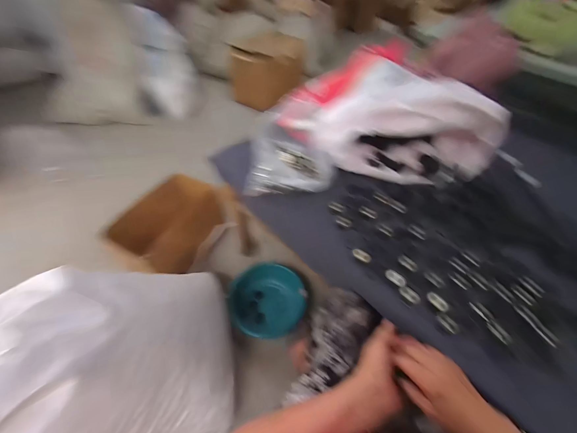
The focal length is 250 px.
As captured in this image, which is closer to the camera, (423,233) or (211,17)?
(423,233)

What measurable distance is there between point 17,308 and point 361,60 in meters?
1.013

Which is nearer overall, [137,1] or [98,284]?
[98,284]

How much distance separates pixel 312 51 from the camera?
1.950 metres

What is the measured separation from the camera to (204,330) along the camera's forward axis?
61.6cm

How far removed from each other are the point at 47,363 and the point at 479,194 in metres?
0.869

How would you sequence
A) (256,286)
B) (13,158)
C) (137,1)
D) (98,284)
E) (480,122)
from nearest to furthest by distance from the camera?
(98,284), (480,122), (256,286), (13,158), (137,1)

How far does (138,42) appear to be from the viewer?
1.885 meters

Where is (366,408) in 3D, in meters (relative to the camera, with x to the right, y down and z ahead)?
(0.098, 0.243, 0.313)

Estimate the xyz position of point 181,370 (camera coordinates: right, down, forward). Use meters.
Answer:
(-0.230, 0.331, 0.533)

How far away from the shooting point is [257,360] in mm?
800

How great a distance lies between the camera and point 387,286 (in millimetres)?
458

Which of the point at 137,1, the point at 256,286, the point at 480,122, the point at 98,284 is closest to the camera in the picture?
the point at 98,284

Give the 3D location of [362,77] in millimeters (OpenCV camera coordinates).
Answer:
(221, -415, 740)

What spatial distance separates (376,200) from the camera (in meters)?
0.594

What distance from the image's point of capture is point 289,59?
1.880 meters

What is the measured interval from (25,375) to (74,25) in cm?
237.0

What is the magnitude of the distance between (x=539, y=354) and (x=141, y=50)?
2.628 meters

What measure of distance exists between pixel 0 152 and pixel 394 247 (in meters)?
1.905

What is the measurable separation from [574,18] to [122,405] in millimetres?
1519

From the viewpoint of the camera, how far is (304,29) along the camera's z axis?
1.931 m

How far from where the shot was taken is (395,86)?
0.665m

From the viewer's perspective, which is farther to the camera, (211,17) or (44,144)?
(211,17)
